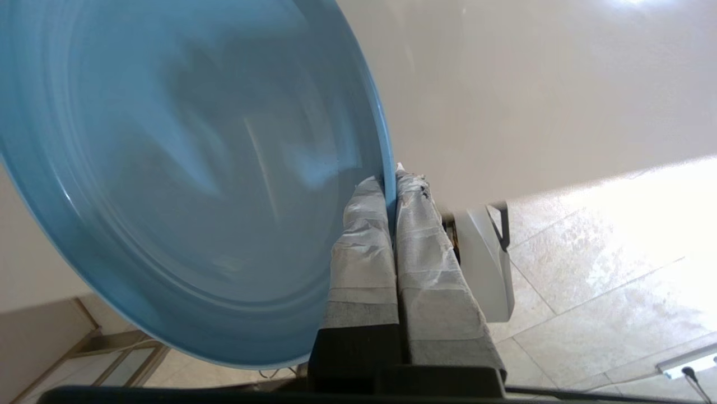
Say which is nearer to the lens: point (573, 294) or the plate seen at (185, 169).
The plate seen at (185, 169), by the look of it.
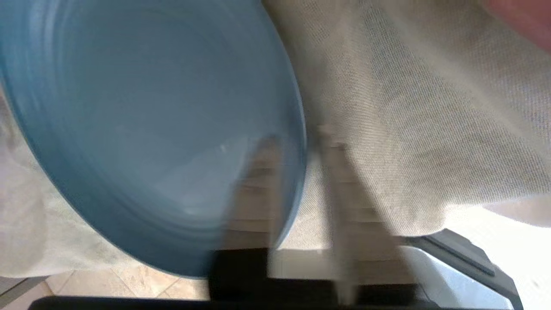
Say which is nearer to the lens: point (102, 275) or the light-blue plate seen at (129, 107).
The light-blue plate seen at (129, 107), by the look of it.
